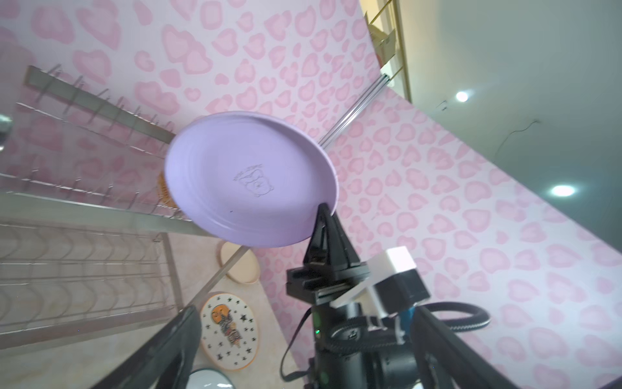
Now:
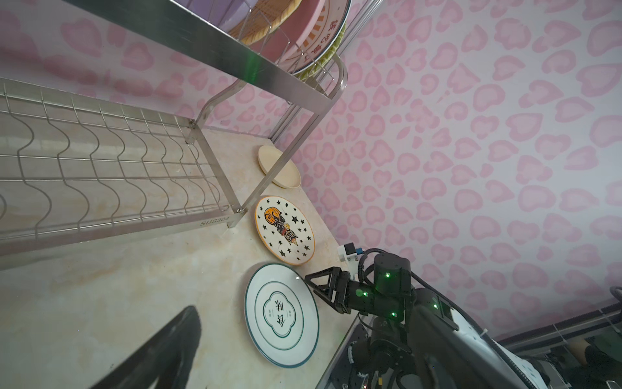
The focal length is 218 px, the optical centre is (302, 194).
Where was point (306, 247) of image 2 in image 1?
[248, 350]
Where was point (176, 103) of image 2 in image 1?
[153, 208]
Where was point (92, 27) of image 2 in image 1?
[97, 163]
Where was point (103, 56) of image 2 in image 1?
[100, 179]
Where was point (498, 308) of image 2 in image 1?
out of view
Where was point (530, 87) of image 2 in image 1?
[432, 216]
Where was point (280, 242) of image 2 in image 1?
[220, 344]
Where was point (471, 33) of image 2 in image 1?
[388, 172]
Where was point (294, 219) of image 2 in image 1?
[243, 317]
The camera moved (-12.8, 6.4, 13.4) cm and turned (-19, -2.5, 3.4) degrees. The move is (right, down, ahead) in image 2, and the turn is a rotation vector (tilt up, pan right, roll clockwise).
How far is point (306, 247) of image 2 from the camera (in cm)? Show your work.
In image 1: (248, 350)
Lens distortion: small, but non-square pixels can throw off triangulation
Depth ≈ 66.4 cm
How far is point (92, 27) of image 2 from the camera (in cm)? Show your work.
In image 1: (97, 163)
Lens distortion: small, but non-square pixels can throw off triangulation
Depth ≈ 40.7 cm
